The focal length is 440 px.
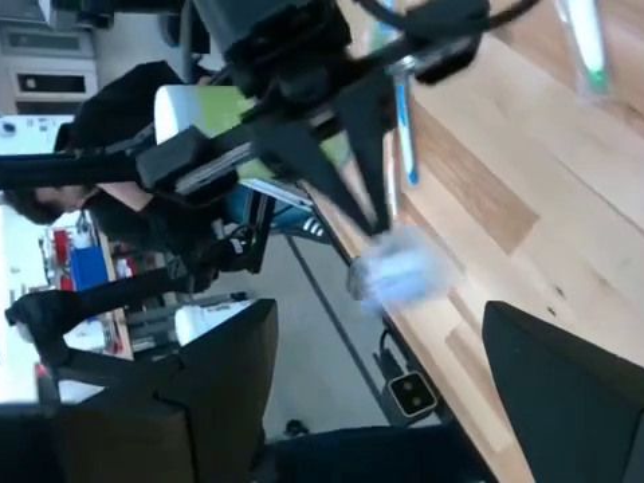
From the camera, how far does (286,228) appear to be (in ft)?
4.877

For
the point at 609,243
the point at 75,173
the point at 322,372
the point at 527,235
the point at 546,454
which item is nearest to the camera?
the point at 546,454

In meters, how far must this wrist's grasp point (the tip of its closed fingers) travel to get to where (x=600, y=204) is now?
0.262

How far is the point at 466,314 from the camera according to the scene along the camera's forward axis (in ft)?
1.388

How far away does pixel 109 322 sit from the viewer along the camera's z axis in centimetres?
350.6

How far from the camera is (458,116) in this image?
15.50 inches

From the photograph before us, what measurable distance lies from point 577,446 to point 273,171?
185 millimetres

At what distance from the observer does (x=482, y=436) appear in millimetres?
428

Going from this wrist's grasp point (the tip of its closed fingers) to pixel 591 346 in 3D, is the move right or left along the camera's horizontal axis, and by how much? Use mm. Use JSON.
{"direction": "right", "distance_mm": 32}

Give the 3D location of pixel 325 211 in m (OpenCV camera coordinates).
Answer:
(0.006, -0.044, 0.640)

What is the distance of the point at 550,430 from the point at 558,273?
292 millimetres

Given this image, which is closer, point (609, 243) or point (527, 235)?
point (609, 243)

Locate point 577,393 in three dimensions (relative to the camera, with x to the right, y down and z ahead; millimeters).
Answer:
(41, 24, 67)

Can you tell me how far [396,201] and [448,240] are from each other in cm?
8.7

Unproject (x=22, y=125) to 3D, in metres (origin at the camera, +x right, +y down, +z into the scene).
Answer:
(-2.668, -1.034, 3.968)

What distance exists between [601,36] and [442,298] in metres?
0.266

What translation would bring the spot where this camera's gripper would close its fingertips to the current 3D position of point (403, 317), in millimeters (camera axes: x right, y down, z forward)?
(82, 71, 403)

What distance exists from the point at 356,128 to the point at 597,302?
0.764 ft

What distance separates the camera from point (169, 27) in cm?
91.4

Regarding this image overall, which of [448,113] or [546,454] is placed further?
[448,113]

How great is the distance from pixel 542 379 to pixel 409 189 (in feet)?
1.321

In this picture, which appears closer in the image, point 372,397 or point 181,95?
point 181,95

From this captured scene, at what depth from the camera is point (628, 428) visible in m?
0.057

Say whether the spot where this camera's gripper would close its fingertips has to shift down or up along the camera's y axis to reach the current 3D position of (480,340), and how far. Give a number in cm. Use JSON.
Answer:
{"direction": "down", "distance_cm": 7.6}

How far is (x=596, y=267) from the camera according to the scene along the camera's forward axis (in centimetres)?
30.3

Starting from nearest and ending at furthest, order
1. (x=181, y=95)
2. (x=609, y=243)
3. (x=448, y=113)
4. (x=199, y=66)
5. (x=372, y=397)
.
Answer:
(x=609, y=243), (x=448, y=113), (x=181, y=95), (x=199, y=66), (x=372, y=397)

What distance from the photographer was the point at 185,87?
0.468 meters
